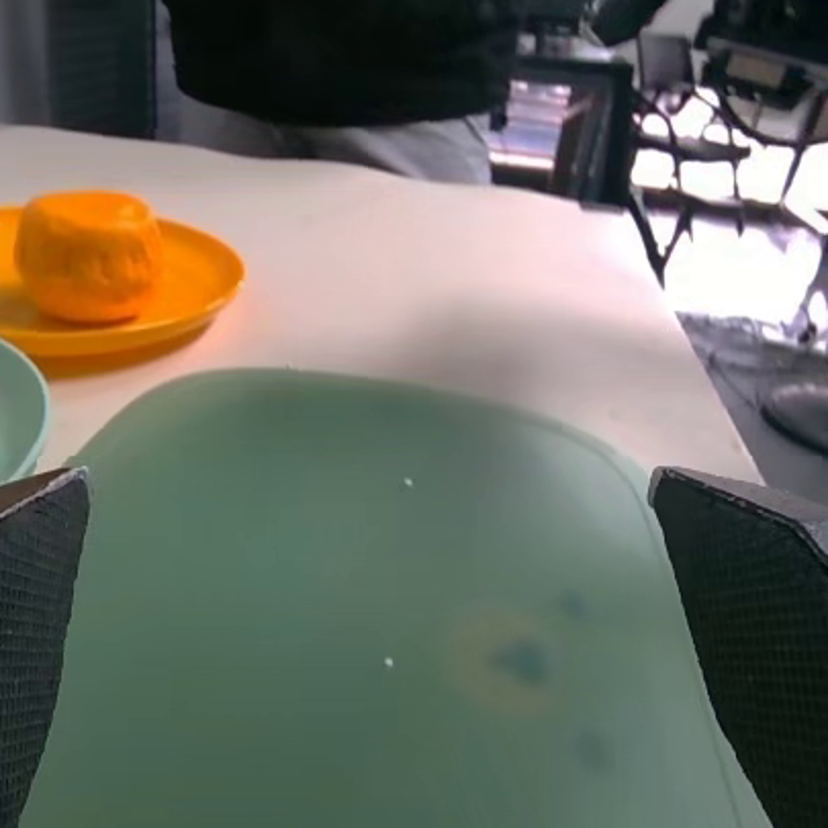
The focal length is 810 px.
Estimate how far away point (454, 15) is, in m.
0.872
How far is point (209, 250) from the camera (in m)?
0.457
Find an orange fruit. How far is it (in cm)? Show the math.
Position in the image: (86, 250)
Endpoints: (15, 257), (160, 257)
Apparent span = 160 - 15 = 145 px
True span: about 6.6 cm
Distance from the camera = focal length * true span / apparent span = 810 * 6.6 / 145 = 36.9 cm
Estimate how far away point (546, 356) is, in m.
0.409
